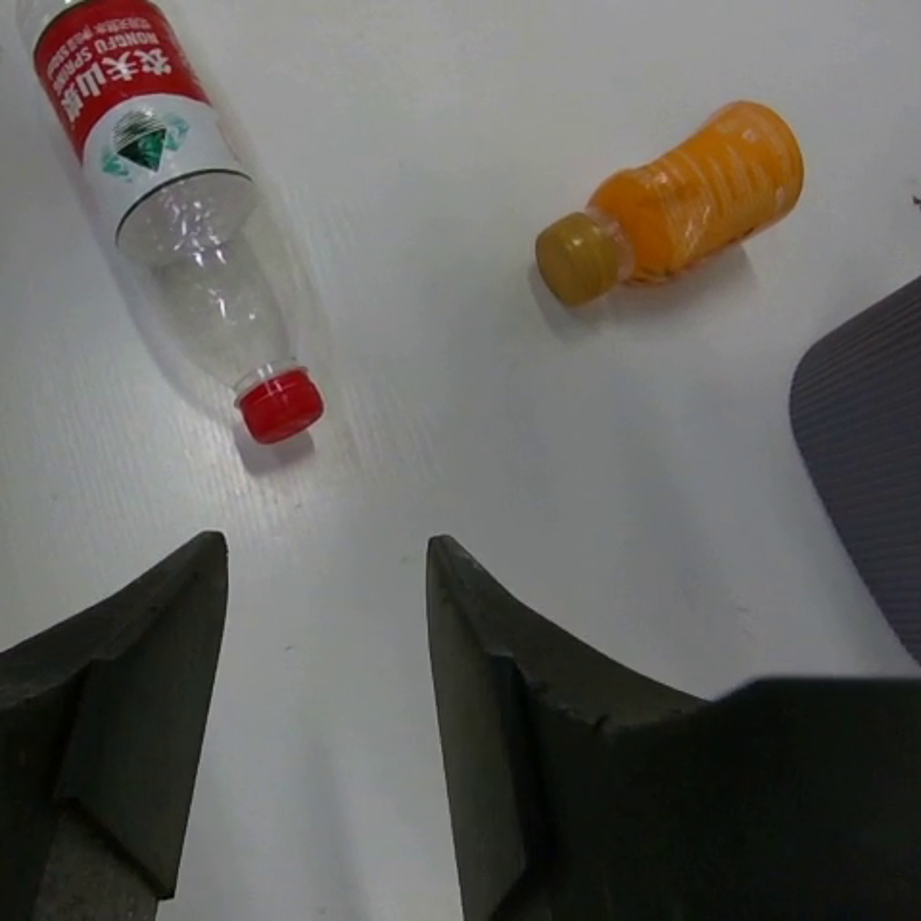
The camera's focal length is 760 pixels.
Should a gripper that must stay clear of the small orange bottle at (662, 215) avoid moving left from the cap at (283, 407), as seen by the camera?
no
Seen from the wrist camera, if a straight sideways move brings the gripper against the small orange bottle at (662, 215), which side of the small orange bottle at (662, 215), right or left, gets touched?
left
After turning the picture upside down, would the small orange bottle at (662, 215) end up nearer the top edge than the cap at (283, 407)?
no
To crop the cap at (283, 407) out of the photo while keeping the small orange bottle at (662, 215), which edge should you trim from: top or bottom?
bottom
